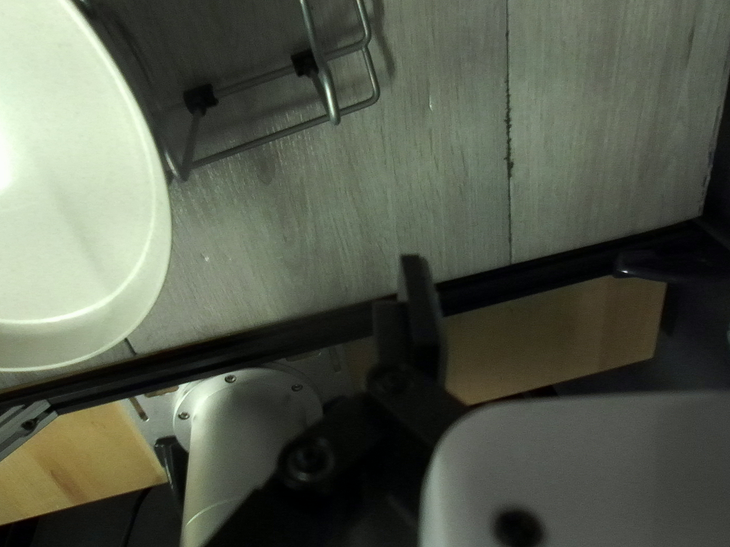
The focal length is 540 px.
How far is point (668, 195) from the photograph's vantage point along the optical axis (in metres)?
0.432

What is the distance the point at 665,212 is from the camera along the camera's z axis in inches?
17.40

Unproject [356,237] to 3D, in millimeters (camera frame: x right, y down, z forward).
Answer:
(-7, -27, 402)

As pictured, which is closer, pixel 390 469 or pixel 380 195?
pixel 390 469

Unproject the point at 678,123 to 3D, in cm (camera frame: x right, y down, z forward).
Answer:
(22.7, -10.9, 39.7)

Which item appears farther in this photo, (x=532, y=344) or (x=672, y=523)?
(x=532, y=344)

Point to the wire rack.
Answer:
(322, 73)

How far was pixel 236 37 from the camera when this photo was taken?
31.1cm

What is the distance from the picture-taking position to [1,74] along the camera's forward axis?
0.718 feet

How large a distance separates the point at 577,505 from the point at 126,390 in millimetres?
422

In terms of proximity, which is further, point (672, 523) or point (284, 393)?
point (284, 393)

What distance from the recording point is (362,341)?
45.9 cm

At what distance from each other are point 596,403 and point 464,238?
343mm

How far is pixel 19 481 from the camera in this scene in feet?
1.591

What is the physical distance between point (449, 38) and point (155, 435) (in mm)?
394

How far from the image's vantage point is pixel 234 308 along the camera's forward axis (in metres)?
0.420

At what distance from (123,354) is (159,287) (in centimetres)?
20.8

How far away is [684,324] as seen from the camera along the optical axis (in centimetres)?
50.3
